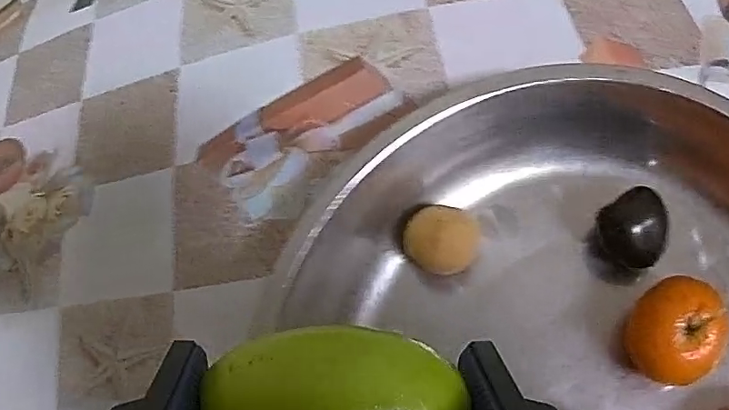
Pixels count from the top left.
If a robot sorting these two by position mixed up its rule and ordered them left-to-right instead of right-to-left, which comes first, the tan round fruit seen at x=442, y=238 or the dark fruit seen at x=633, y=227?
The tan round fruit.
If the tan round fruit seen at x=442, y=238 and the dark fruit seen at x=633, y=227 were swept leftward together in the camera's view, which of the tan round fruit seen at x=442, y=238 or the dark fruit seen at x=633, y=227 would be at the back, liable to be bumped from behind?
The dark fruit.
